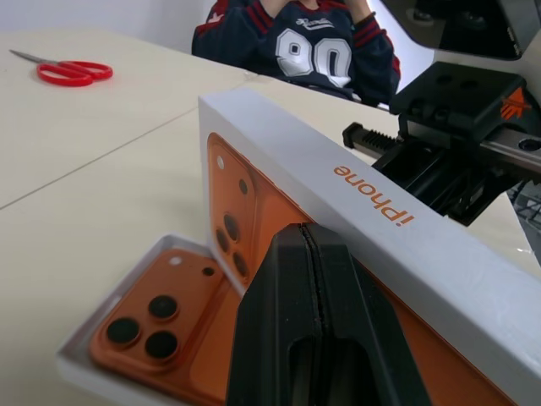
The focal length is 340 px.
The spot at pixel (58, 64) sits 46 centimetres from the camera.
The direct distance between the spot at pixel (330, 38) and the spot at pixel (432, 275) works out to 97 centimetres.
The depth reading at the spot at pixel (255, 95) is 15 centimetres.
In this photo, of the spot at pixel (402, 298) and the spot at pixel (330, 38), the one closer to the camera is the spot at pixel (402, 298).
